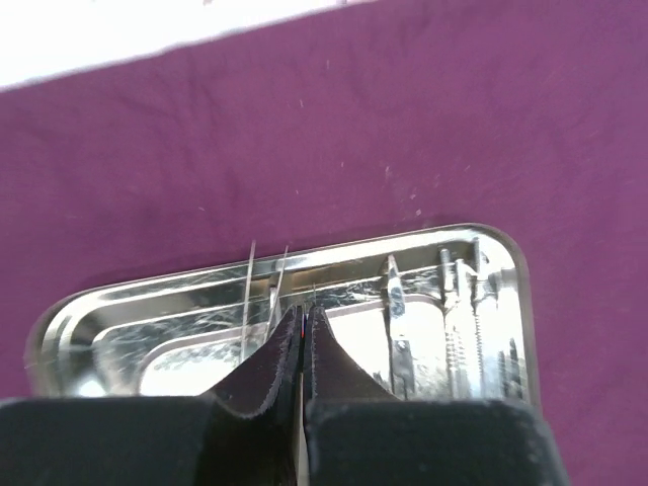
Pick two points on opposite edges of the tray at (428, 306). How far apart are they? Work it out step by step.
Actual size: about 25.0 cm
Edges: (54, 306), (530, 315)
Size in the image = sqrt((530 - 54)^2 + (315 - 306)^2) = 476 px
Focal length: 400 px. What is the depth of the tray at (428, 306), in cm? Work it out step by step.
Distance from the camera = focal length * actual size / size in the image = 400 * 25.0 / 476 = 21.0 cm
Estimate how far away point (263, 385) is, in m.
0.078
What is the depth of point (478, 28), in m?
0.207
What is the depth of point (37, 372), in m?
0.193
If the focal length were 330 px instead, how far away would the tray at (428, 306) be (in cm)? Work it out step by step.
Distance from the camera = focal length * actual size / size in the image = 330 * 25.0 / 476 = 17.3 cm
